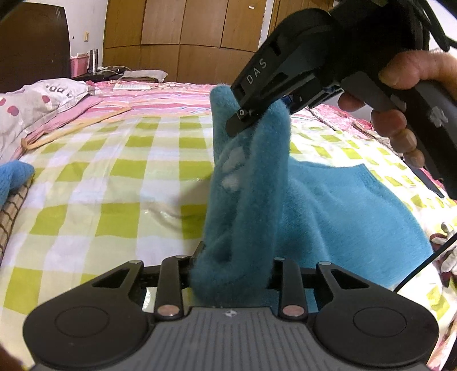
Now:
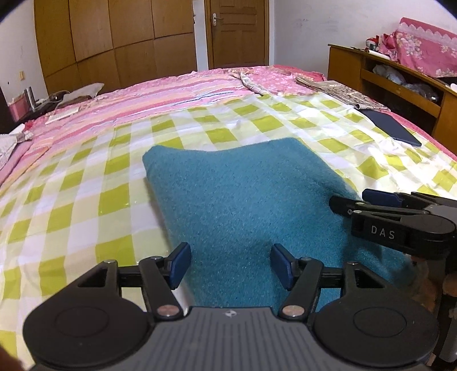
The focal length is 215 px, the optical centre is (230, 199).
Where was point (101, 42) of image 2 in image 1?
[170, 33]
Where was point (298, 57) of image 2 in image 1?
hidden
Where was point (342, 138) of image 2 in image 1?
[397, 178]
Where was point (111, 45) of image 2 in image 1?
[178, 39]
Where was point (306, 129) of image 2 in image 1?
[374, 165]
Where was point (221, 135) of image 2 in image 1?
[322, 151]
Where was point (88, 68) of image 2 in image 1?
[150, 54]
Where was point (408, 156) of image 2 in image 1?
[437, 202]
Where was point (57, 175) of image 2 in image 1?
[166, 133]
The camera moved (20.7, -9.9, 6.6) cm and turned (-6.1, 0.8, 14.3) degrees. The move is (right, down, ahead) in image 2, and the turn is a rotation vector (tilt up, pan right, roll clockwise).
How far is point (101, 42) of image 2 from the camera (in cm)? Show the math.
Same point in image 1: (170, 33)
Lens distortion: too large to triangulate
Depth ≈ 134.5 cm
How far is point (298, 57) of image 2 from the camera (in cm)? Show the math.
Same point in image 1: hidden, so can't triangulate
Depth ≈ 216.0 cm
